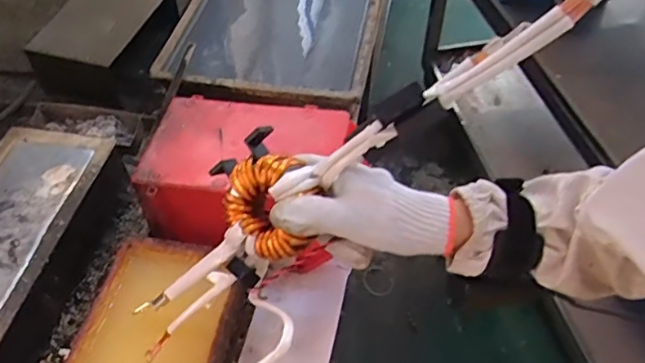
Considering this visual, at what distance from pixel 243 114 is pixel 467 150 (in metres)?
1.317

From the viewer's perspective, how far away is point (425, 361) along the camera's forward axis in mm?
1353

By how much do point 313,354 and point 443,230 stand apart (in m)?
0.193

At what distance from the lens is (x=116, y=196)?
2.117 feet

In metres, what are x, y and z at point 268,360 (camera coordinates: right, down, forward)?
(-0.036, 0.116, 0.348)

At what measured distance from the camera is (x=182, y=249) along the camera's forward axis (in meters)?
0.533

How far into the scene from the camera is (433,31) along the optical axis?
78.90 inches

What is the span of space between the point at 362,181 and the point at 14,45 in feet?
2.708

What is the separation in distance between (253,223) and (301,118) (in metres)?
0.205

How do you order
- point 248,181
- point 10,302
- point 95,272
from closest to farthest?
1. point 248,181
2. point 10,302
3. point 95,272

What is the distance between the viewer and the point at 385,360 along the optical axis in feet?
4.419

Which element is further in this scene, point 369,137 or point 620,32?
point 620,32

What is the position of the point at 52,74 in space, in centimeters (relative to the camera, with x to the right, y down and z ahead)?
(-41.2, -16.2, 79.8)

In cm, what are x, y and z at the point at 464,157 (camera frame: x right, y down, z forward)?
(45.2, -7.6, 181.4)

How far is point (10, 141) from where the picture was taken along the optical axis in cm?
62.0

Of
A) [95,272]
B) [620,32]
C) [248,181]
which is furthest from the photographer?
[620,32]

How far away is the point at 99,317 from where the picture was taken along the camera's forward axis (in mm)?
490

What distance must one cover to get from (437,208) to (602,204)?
111 millimetres

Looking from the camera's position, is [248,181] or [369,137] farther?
[248,181]

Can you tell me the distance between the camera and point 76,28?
0.776m

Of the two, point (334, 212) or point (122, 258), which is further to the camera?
point (122, 258)

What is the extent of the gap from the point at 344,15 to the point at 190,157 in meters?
0.751

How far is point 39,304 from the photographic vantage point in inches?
19.65
